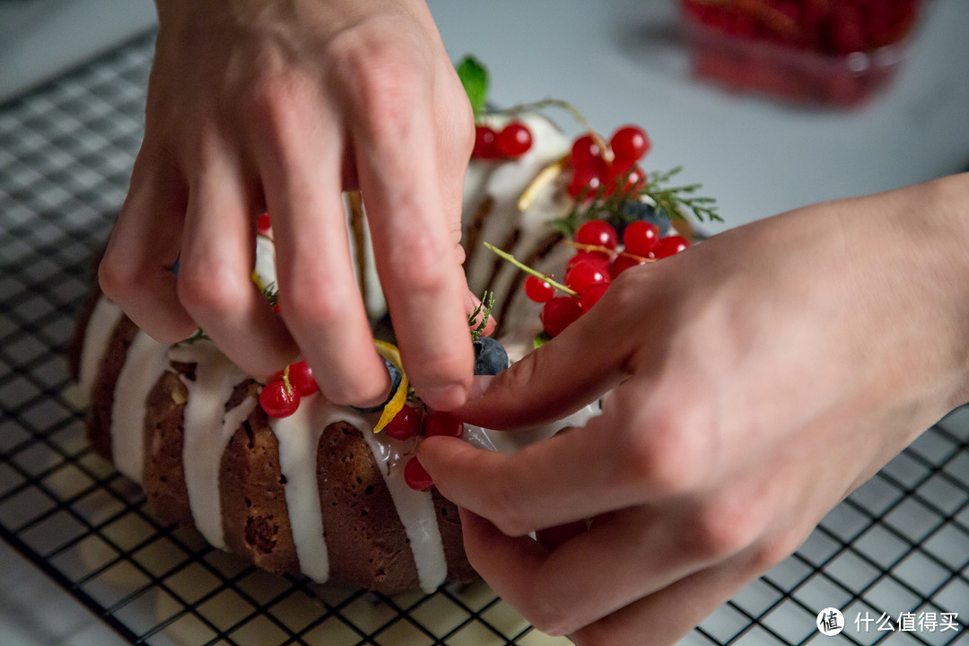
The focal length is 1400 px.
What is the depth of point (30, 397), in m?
0.486
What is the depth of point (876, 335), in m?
0.322
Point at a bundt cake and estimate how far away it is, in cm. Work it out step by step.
Pixel: (328, 448)
Edges: (159, 515), (639, 186)
Apparent size = sqrt((639 - 159)^2 + (515 - 186)^2) = 582 px
True size ≈ 17.5 cm
Distance from the camera = focal length * true size / apparent size = 1400 * 17.5 / 582 = 42.1 cm
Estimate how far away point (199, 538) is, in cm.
44.1
